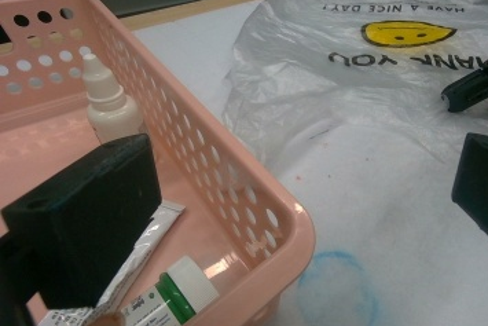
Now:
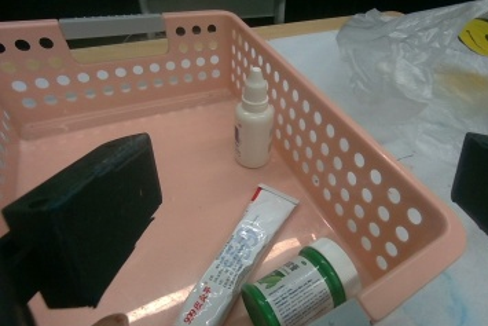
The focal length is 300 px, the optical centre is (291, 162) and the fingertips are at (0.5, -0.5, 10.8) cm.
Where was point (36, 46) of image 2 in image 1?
out of view
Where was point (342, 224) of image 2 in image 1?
[230, 228]
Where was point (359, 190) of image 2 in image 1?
[227, 191]
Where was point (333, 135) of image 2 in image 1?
[190, 127]
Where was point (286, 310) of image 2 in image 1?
out of view
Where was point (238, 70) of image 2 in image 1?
[114, 62]
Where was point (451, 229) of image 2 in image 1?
[298, 233]
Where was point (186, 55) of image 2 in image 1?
[42, 50]
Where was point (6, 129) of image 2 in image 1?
out of view
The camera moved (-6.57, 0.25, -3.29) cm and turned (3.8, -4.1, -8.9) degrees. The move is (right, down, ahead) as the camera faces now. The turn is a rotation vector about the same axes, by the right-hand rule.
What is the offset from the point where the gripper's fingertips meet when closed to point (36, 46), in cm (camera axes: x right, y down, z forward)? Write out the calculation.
Same point in image 1: out of view, so can't triangulate
Estimated depth ≈ 23.4 cm
Right of the camera ≈ -20.2 cm
Down from the camera ≈ -9.2 cm
From the fingertips = (right, down, depth) - fingertips = (-20.2, -9.2, 23.4) - (0.5, -0.5, 10.8) = (-20.7, -8.7, 12.6) cm
Between the fingers? no
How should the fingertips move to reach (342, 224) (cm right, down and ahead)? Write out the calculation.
Same point in image 1: (230, 228)
Lens distortion: small
Without the rotation = (230, 228) rotated by (-3.8, 4.1, 8.9) degrees = (240, 239)
Shift in x = 240 - 342 = -102 px
Pixels from centre = 240 - 291 = -51 px
Depth = (focal length · move right - pixels from centre · move ahead) / shift = (300 · (-6.57) - (-51) · (-3.29)) / (-102) = (-1971 - 167.79) / (-102) = -2138.79 / (-102) = 21.0 cm
Right of the camera = (x - centre x) · depth / focal length = (342 - 291) · 21.0 / 300 = 3.6 cm
Down from the camera = (y - centre y) · depth / focal length = (224 - 162) · 21.0 / 300 = 4.3 cm
From the fingertips = (right, down, depth) - fingertips = (3.6, 4.3, 21.0) - (0.5, -0.5, 10.8) = (3.1, 4.8, 10.2) cm
Between the fingers? no
